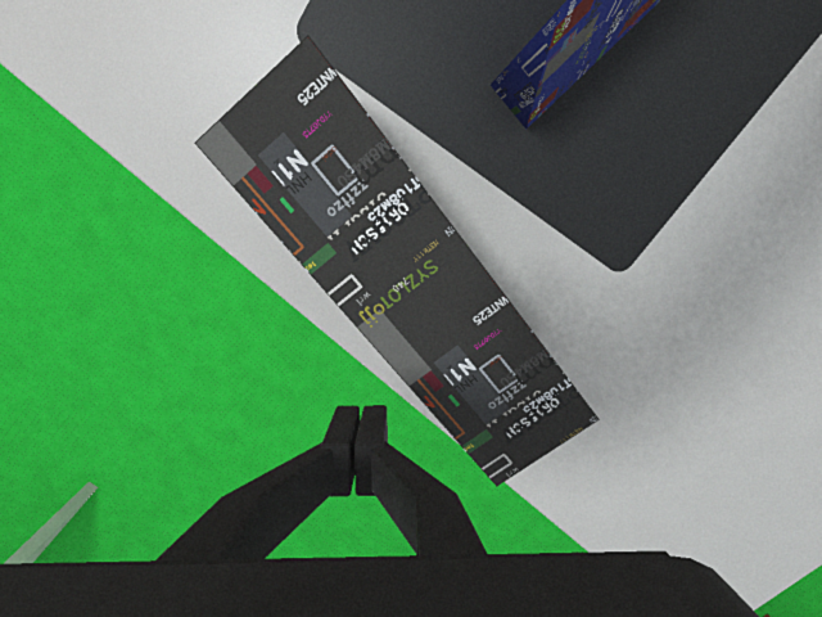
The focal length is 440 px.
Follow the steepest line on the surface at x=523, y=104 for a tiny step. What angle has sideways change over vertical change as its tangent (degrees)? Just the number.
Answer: 0
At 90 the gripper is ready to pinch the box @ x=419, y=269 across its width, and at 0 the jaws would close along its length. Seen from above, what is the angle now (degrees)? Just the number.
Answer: 52
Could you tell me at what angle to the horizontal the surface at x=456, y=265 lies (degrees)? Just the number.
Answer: 0
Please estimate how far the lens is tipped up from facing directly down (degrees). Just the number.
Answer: 17
